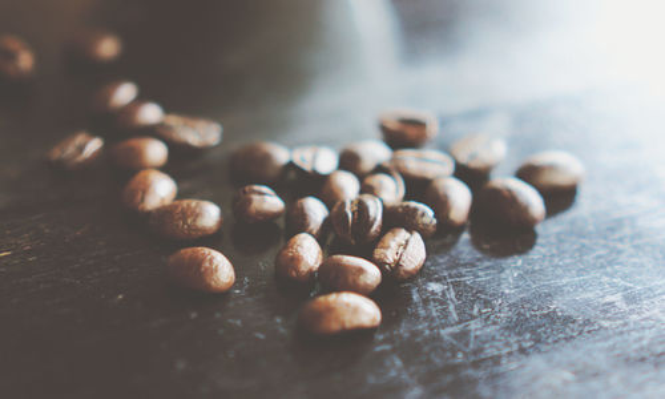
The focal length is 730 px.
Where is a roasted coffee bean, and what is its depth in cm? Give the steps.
Position in the image: (339, 314)
Edge pixels: (298, 317), (379, 311)
Span in pixels = sqrt((379 - 298)^2 + (317 - 311)^2) = 81 px
Real span ≈ 1.1 cm
Distance = focal length * real span / span in pixels = 730 * 1.1 / 81 = 9.9 cm
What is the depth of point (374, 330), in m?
0.102
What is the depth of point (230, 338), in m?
0.101
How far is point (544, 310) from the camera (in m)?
0.105
